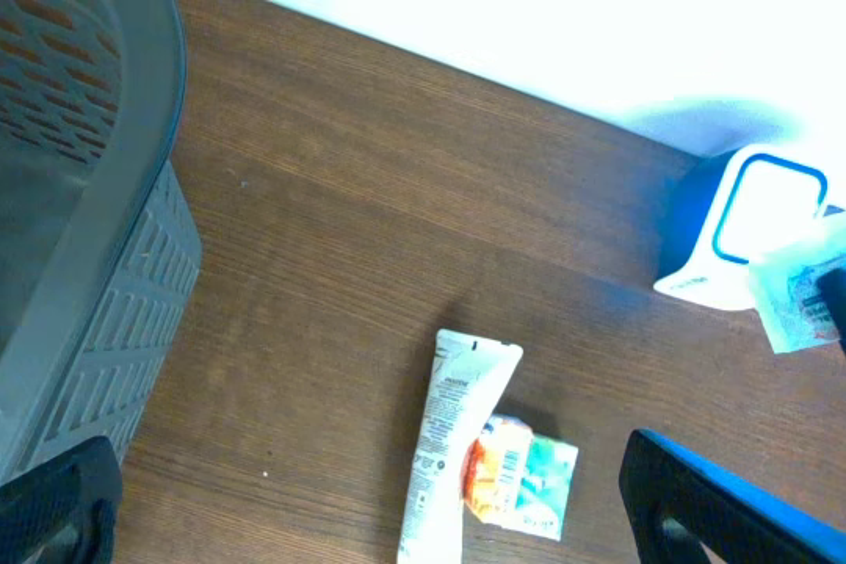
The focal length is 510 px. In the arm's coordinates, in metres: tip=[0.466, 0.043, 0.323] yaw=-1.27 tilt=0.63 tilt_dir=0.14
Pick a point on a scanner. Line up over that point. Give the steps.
Scanner: at (765, 212)
Where the gripper would land: (327, 388)
Offset right in the picture ≈ 0.342 m
Offset up in the picture ≈ 0.141 m
Picture right, in the arm's axes = (cos(yaw), sin(yaw)) = (cos(-1.27), sin(-1.27)) = (0.296, -0.955)
Picture up, in the arm's axes = (-sin(yaw), cos(yaw)) = (0.955, 0.296)
Move = offset right × picture right + offset up × picture up = 0.342 × (0.296, -0.955) + 0.141 × (0.955, 0.296) = (0.236, -0.285) m
Target = tip + move = (0.466, 0.043) + (0.236, -0.285) = (0.702, -0.242) m
Length of the move = √(0.236² + (-0.285)²) = 0.370 m
Lined up before moving (within 0.02 m)? 0.370 ≥ 0.02, so no
